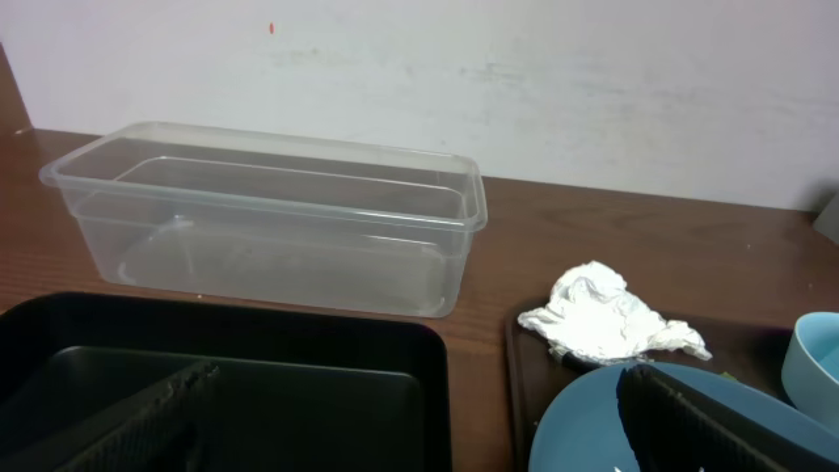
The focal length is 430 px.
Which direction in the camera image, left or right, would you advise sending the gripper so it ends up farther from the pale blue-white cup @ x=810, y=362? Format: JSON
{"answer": "left"}
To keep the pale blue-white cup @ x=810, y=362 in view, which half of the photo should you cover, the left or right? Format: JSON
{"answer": "left"}
